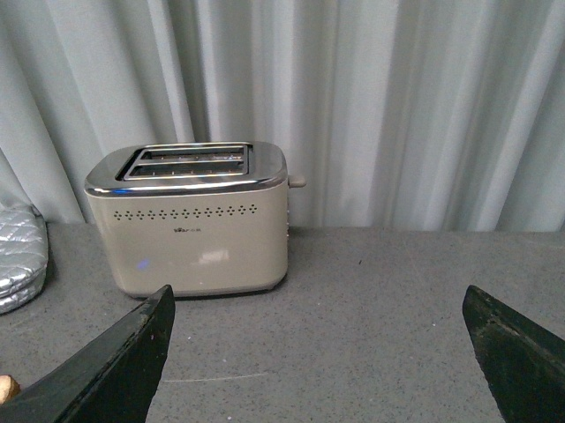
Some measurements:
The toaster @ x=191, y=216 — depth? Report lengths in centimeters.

Approximately 42.4 centimeters.

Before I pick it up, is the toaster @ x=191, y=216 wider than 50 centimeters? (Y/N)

N.

